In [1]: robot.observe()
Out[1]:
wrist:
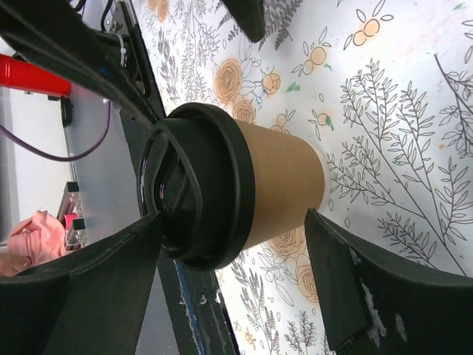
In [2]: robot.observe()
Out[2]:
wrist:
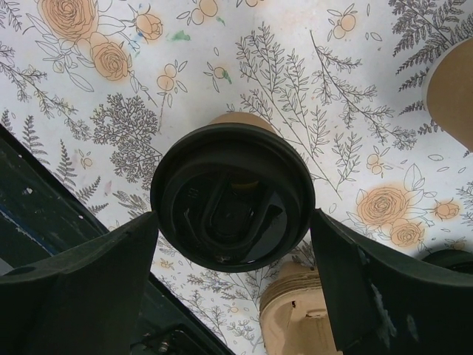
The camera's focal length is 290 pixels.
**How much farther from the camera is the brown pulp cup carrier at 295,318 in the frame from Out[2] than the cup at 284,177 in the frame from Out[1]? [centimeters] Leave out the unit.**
13.9

